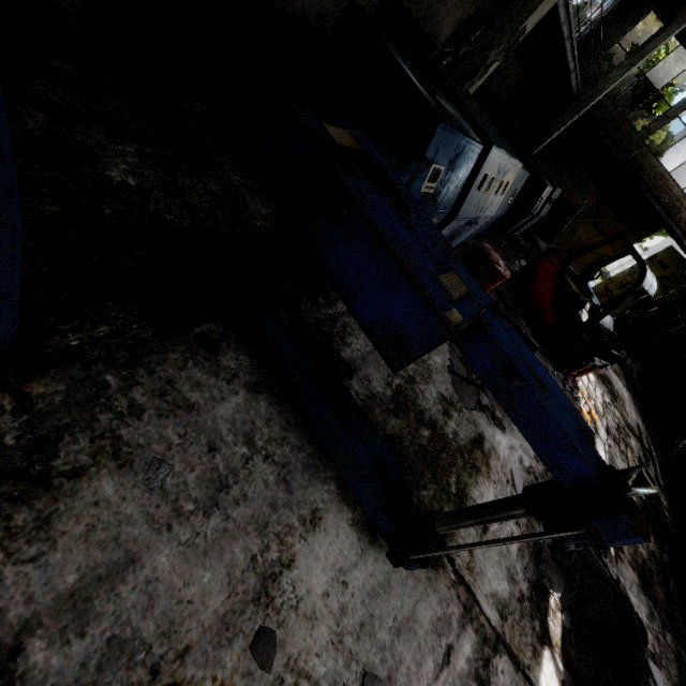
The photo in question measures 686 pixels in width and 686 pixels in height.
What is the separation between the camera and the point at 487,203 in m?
5.19

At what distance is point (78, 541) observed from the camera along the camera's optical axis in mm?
1584

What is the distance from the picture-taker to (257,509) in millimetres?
2156

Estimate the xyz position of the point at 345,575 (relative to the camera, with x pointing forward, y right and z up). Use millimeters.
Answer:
(2312, 18, -1565)

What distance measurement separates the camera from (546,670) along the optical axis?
3059 mm

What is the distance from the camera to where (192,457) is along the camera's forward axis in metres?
2.06

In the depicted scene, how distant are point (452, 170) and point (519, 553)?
4.13m

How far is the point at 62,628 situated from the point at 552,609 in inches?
166

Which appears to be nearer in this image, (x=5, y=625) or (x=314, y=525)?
(x=5, y=625)

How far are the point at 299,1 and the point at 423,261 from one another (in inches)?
334

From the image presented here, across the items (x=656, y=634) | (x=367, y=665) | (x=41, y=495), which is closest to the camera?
(x=41, y=495)

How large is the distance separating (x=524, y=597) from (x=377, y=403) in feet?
7.78

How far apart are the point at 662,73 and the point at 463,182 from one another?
25.5m

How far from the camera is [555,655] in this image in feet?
10.6

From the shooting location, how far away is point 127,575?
163 centimetres

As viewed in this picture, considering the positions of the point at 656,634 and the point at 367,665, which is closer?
the point at 367,665

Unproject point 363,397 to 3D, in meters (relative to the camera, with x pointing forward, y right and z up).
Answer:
(3.27, 0.20, -0.52)

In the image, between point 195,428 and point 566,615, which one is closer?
point 195,428

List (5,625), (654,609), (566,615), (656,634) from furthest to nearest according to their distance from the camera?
(654,609)
(656,634)
(566,615)
(5,625)

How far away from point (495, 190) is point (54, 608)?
6.14 m

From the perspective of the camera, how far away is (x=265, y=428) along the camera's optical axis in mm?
2461

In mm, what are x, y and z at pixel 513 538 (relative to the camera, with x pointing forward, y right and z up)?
(1834, 914, -1046)

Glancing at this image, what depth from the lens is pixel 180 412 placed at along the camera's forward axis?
84.5 inches
